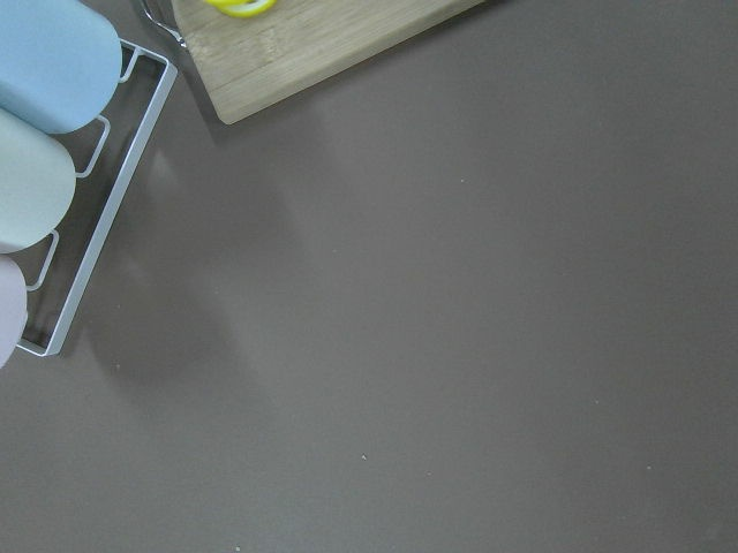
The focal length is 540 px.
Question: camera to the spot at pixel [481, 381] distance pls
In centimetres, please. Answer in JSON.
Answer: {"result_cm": 35.8}

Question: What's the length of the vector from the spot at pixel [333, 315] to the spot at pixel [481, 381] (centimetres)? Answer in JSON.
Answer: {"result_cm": 10.9}

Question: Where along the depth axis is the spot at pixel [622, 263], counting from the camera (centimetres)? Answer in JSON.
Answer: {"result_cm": 35.3}

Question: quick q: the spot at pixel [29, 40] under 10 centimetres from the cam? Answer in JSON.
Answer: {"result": false}

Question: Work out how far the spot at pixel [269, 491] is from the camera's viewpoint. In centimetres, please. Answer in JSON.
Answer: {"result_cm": 36.8}

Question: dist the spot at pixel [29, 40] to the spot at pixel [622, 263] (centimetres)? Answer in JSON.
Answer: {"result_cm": 35.9}

